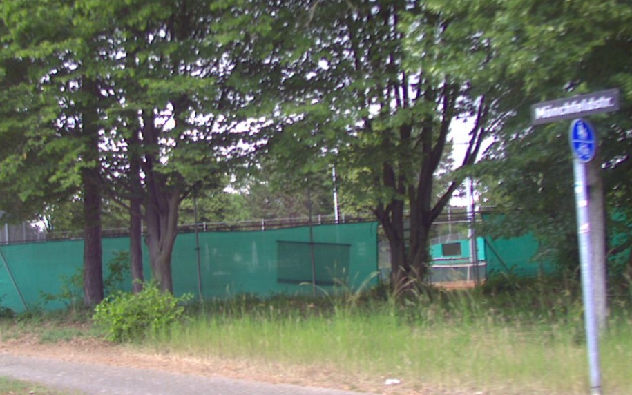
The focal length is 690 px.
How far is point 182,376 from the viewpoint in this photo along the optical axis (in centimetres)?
888

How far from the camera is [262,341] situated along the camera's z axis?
9745mm

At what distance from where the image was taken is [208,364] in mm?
9557

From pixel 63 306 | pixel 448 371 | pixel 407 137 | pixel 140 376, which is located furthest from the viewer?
pixel 63 306

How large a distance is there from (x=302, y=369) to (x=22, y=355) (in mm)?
5618

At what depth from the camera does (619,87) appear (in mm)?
7272

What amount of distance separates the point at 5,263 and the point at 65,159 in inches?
247

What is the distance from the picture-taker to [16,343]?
41.3ft

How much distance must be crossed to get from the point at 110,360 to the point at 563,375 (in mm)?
6469

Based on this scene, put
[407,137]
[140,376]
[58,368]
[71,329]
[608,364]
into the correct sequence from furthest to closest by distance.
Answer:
1. [407,137]
2. [71,329]
3. [58,368]
4. [140,376]
5. [608,364]

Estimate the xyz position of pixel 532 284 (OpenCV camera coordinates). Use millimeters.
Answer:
(4952, 2018, 17334)

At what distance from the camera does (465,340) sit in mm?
9735

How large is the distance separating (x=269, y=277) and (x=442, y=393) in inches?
439

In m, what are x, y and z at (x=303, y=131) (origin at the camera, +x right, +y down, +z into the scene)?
(-0.28, -1.16, 13.02)

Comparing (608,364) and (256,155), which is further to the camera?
(256,155)

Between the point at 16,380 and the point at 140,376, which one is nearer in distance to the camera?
the point at 16,380

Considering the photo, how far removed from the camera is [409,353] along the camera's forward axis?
28.7 feet

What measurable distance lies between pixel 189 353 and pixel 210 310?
17.6ft

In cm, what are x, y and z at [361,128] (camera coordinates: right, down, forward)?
(70, -109, 1193)

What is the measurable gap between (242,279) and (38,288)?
5482mm

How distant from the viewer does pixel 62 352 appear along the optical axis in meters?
11.3

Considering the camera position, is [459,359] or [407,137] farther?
[407,137]

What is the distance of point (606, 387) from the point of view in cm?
718
